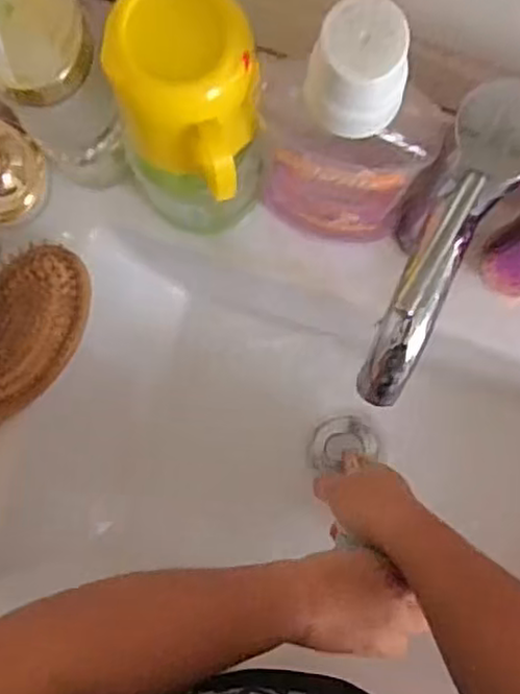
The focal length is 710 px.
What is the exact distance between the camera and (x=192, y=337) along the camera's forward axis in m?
0.618

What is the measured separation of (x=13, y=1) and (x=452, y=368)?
404 mm

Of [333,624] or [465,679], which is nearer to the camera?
[465,679]

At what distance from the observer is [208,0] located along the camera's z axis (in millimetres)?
365

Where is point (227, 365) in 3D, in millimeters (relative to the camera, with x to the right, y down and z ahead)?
(-28, 21, 635)

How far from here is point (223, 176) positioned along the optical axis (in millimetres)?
387

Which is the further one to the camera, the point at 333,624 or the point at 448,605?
the point at 333,624

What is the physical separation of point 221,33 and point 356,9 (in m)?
0.082

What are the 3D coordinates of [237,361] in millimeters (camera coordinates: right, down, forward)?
(-20, 17, 636)

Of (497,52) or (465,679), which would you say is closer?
(465,679)

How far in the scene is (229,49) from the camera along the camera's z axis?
369 millimetres

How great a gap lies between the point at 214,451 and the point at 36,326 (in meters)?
0.207

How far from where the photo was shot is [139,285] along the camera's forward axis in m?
0.583

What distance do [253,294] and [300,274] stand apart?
101 mm

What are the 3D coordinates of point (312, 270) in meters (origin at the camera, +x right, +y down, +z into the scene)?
(0.038, -0.050, 0.526)

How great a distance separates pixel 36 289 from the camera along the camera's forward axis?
508mm

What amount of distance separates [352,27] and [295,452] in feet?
1.365

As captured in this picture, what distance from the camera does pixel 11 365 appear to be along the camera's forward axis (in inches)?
19.90

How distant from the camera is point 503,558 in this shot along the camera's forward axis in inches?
23.11

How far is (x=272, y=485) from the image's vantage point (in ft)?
2.162

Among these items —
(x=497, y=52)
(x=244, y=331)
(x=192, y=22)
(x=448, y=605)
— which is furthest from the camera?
(x=244, y=331)

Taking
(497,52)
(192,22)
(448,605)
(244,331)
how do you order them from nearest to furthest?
(192,22) → (448,605) → (497,52) → (244,331)

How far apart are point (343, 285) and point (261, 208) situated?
79 mm
